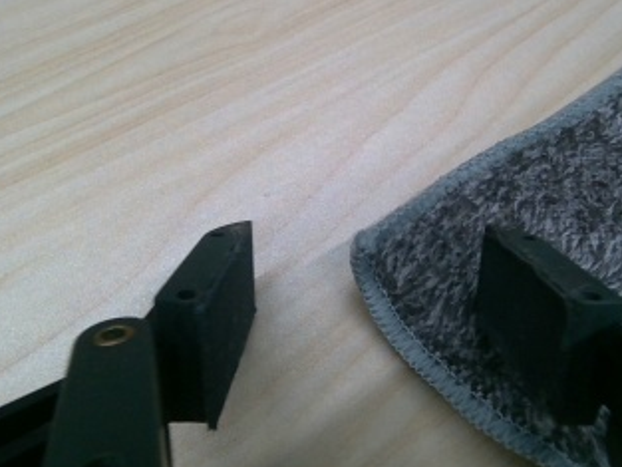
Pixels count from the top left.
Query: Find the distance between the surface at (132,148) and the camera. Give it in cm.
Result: around 13.0 centimeters
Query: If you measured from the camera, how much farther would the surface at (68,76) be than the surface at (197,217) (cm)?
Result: around 2.2 centimeters
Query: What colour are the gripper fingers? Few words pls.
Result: Black
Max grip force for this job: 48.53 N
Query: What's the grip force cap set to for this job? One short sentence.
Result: The grip force cap is 48.53 N.
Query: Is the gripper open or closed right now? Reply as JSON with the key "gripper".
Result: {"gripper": "open"}
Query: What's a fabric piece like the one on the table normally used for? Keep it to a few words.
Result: Wiping or cleaning surfaces
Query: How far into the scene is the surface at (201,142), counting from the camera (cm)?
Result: around 13.1 centimeters
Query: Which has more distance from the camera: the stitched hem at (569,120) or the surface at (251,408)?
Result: the stitched hem at (569,120)
